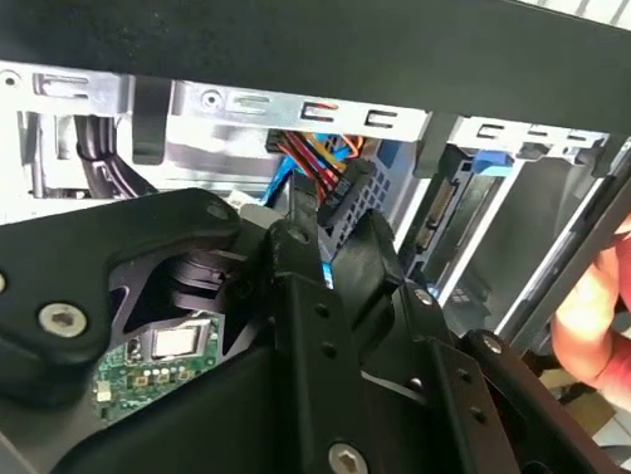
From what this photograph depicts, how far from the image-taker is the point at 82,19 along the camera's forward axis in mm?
107

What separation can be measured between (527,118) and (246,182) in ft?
0.727

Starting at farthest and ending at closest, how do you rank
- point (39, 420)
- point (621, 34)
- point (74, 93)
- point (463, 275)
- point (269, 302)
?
point (463, 275)
point (621, 34)
point (74, 93)
point (269, 302)
point (39, 420)

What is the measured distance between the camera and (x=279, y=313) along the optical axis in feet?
0.304

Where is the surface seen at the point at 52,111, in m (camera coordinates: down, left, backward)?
(-0.031, 0.065, -0.120)

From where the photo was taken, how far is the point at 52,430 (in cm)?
6.4

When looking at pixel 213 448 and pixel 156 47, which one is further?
pixel 156 47

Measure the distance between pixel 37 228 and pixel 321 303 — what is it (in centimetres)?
5.2

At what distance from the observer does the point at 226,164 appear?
0.345 meters

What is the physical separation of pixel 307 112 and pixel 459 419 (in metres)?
0.097

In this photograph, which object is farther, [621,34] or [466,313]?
[466,313]

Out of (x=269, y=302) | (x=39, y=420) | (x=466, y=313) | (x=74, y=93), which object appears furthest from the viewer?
(x=466, y=313)

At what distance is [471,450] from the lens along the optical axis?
0.256 feet

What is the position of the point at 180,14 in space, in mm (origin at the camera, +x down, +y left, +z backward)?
(-51, 31, -114)

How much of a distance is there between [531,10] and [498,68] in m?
0.018

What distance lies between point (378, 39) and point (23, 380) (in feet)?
0.387

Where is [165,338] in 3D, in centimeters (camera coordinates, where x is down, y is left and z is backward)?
(8.2, 12.1, -39.6)

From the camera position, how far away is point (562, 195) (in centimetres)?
25.7

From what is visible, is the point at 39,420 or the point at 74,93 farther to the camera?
the point at 74,93

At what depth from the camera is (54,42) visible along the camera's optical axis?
4.23 inches

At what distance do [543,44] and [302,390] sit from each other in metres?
0.142

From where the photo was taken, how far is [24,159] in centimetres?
13.6

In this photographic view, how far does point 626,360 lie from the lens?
72.6 cm
